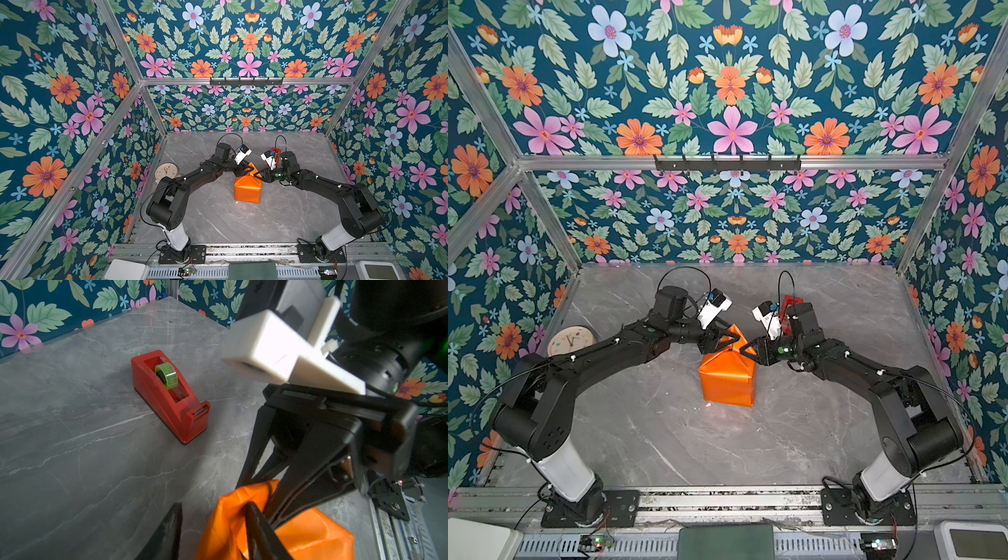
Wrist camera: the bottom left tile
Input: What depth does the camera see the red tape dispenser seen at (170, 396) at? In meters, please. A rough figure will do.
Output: 0.25m.
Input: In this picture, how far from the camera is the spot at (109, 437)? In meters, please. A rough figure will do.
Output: 0.25m.
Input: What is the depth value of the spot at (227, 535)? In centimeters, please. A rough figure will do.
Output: 9cm.
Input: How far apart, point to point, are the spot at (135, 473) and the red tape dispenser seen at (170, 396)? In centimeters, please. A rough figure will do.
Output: 12cm.
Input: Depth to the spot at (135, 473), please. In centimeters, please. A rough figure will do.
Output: 23cm.
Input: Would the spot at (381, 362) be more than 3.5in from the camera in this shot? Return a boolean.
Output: True
